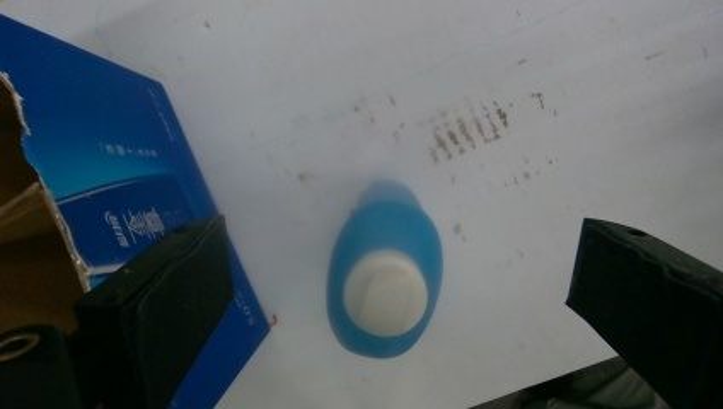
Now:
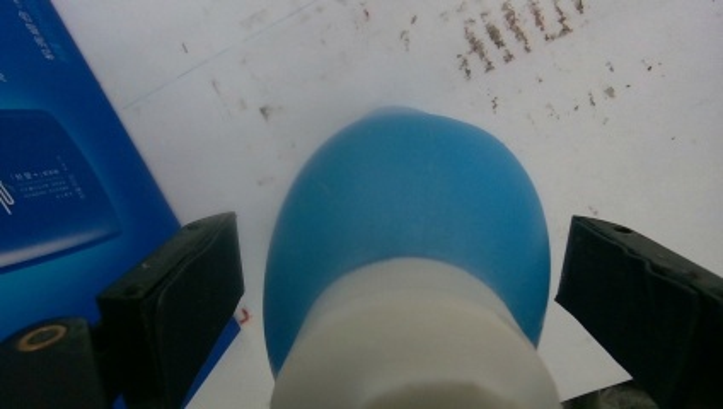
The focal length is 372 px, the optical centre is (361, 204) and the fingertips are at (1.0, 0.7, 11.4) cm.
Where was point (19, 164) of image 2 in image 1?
[149, 206]
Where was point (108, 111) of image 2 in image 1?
[197, 172]
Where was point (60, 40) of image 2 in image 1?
[175, 127]
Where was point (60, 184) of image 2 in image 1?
[174, 220]
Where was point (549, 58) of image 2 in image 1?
[488, 153]
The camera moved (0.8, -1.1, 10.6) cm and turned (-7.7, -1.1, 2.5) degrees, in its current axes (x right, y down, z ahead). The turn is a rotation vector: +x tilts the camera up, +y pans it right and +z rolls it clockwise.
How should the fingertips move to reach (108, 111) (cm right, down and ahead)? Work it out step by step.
Match in image 1: (197, 172)
Lens distortion: small
Without the rotation = (197, 172) rotated by (7.7, 1.1, -2.5) degrees = (200, 128)
Disparity in x = 200 - 108 = 92 px
Pixels from centre = 200 - 361 = -161 px
Depth = (focal length · move right - pixels from centre · move ahead) / disparity = (372 · 0.8 - (-161) · 10.6) / 92 = (297.6 - (-1706.6)) / 92 = 2004.2 / 92 = 21.8 cm
Right of the camera ≈ -15.1 cm
Down from the camera ≈ -5.5 cm
From the fingertips = (right, down, depth) - fingertips = (-15.1, -5.5, 21.8) - (1.0, 0.7, 11.4) = (-16.1, -6.2, 10.4) cm
Between the fingers? no
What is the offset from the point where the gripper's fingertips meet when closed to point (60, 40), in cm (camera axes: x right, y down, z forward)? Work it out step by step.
Match in image 1: (175, 127)
Lens distortion: small
Without the rotation = (175, 127) rotated by (7.7, 1.1, -2.5) degrees = (173, 83)
Disparity in x = 173 - 60 = 113 px
Pixels from centre = 173 - 361 = -188 px
Depth = (focal length · move right - pixels from centre · move ahead) / disparity = (372 · 0.8 - (-188) · 10.6) / 113 = (297.6 - (-1992.8)) / 113 = 2290.4 / 113 = 20.3 cm
Right of the camera ≈ -16.7 cm
Down from the camera ≈ -9.1 cm
From the fingertips = (right, down, depth) - fingertips = (-16.7, -9.1, 20.3) - (1.0, 0.7, 11.4) = (-17.7, -9.8, 8.9) cm
Between the fingers? no
